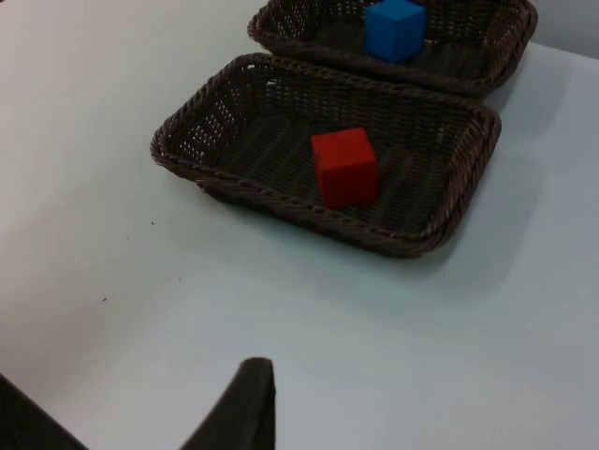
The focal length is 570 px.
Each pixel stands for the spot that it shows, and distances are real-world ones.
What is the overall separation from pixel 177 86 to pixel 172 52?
0.264 ft

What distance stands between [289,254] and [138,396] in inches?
6.84

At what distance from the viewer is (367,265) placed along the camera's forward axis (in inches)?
19.61

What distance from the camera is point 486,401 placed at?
409mm

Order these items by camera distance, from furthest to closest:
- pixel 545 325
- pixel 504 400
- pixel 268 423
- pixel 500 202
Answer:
pixel 500 202 → pixel 545 325 → pixel 504 400 → pixel 268 423

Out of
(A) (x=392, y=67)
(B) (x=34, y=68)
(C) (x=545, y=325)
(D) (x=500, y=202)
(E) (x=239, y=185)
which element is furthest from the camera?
(B) (x=34, y=68)

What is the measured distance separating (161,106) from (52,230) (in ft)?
0.683

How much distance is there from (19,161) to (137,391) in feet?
1.091

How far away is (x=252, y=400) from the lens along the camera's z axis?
0.311ft

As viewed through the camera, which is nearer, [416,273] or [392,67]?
[416,273]

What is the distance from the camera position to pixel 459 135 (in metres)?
0.546

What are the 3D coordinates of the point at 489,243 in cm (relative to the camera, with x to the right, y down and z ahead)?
(16.9, 0.2, 50.6)

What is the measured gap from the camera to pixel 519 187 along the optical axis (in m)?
0.549

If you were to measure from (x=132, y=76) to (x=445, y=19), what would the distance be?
15.43 inches

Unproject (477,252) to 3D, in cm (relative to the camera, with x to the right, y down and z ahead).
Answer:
(15.7, 1.0, 50.0)

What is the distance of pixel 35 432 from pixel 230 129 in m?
0.341

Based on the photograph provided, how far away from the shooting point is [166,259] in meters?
0.520

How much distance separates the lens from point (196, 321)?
18.58 inches

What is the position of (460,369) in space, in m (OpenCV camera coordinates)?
(0.121, 0.096, 0.427)

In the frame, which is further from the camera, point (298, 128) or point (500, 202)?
point (298, 128)

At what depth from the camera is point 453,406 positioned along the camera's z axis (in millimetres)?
409

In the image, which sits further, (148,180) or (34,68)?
(34,68)

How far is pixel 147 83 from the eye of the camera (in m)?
0.713
